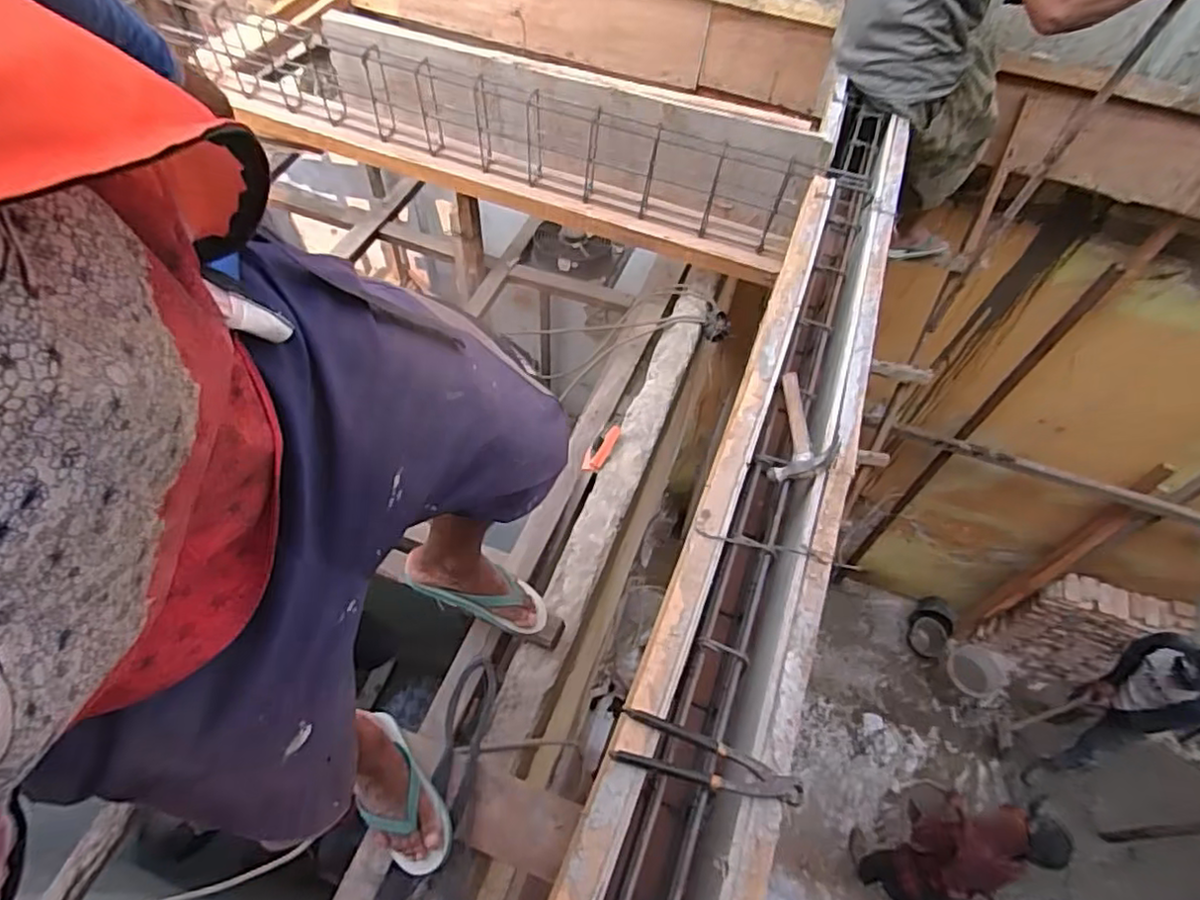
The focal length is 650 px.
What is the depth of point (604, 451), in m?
1.55
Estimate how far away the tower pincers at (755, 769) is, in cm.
74.9
